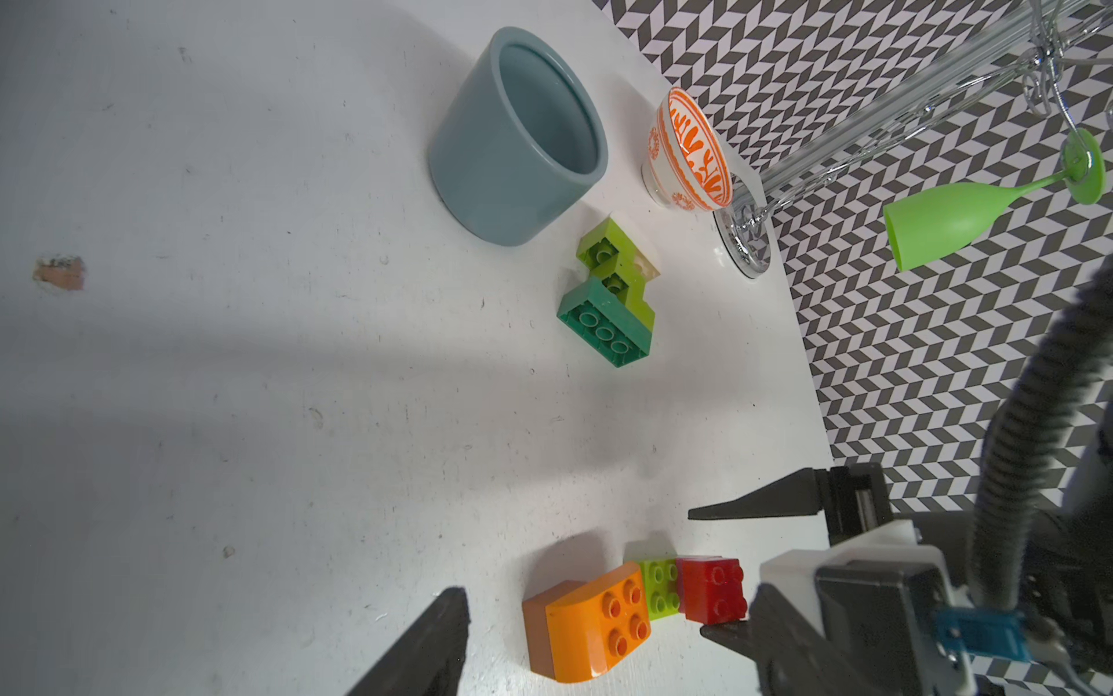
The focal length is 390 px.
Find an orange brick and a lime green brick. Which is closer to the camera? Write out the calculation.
Orange brick: at (597, 619), depth ≈ 18.7 cm
Lime green brick: at (658, 571), depth ≈ 23.3 cm
Depths: 18.7 < 23.3
Answer: orange brick
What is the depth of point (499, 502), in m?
0.21
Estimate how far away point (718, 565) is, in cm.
23.0
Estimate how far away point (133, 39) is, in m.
0.15
